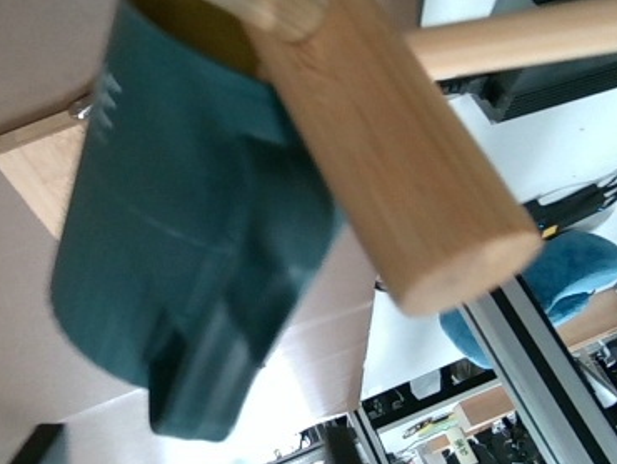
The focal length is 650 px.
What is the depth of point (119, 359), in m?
0.15
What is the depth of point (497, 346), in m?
0.48
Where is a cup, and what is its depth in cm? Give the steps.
Position in the image: (189, 246)
Edge pixels: (74, 187), (331, 247)
Apparent size = sqrt((331 - 74)^2 + (247 - 187)^2) = 264 px
Real size ≈ 5.9 cm
Depth = focal length * real size / apparent size = 650 * 5.9 / 264 = 14.5 cm
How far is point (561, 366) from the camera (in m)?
0.46
